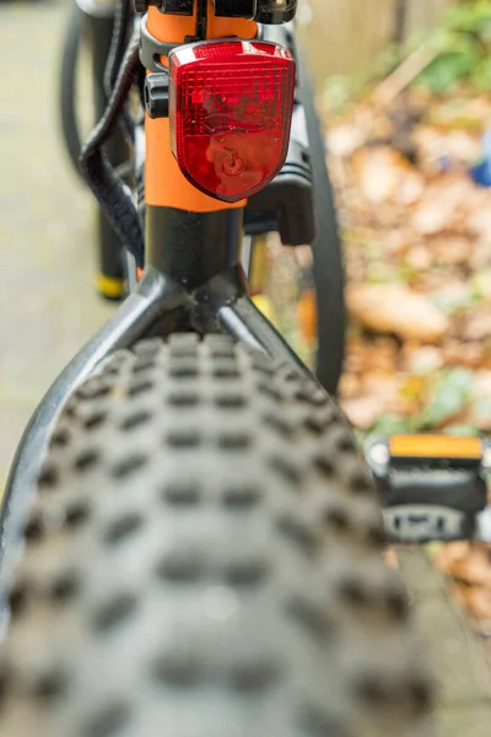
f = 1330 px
Quick one: depth of the dry brown leaf at (397, 312)?
A. 28 inches
B. 9 inches
C. 48 inches
D. 16 inches
C.
For the pedal reflector at (435, 447) and pixel (238, 64), which is farther from the camera?
A. the pedal reflector at (435, 447)
B. pixel (238, 64)
A.
Report the depth value at the red reflector lens at (231, 114).
A. 24 inches
B. 7 inches
C. 13 inches
D. 43 inches
A.
Tell me which of pixel (409, 165) and pixel (192, 213) sits nearer to the lens.
A. pixel (192, 213)
B. pixel (409, 165)
A.
Say the depth of pixel (431, 488).
A. 31 inches
B. 62 inches
A.
Please estimate how far the red reflector lens at (231, 114) lies from the pedal reflector at (435, 447).
A. 12 inches
B. 7 inches
A.
